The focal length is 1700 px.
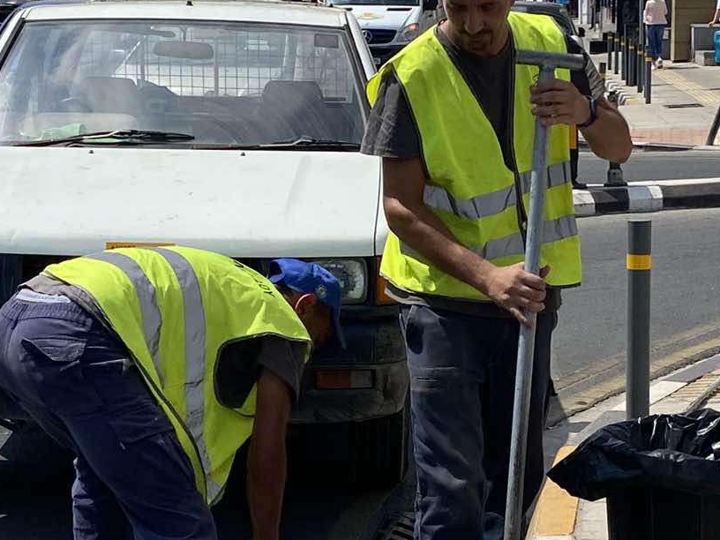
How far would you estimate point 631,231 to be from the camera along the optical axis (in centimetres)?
598

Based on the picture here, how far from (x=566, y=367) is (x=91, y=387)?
505 centimetres

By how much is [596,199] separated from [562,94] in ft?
33.0

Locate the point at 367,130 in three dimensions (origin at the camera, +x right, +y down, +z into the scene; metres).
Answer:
(0.02, -0.37, 4.50)

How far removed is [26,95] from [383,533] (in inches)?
98.3

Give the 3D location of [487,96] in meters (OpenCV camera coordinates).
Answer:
(0.33, -0.45, 4.46)

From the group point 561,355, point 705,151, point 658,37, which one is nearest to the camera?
point 561,355

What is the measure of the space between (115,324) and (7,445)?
352 centimetres

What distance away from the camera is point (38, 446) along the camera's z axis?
7351 millimetres

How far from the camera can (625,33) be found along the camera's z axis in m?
38.4

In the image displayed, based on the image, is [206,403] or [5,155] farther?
[5,155]

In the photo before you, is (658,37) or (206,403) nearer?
(206,403)

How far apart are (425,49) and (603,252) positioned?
7.94m

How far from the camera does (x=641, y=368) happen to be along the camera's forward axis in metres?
5.90

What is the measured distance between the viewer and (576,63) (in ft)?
14.2

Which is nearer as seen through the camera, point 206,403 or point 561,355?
point 206,403

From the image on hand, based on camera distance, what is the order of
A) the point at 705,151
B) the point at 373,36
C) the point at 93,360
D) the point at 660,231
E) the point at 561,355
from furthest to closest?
the point at 373,36 → the point at 705,151 → the point at 660,231 → the point at 561,355 → the point at 93,360

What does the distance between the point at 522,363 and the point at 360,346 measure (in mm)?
1730

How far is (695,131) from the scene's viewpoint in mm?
21608

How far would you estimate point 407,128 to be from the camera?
444 cm

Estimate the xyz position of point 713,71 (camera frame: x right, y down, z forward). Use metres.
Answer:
(7.19, -4.06, 34.43)

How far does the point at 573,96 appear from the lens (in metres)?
4.18

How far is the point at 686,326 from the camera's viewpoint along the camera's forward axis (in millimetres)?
9850
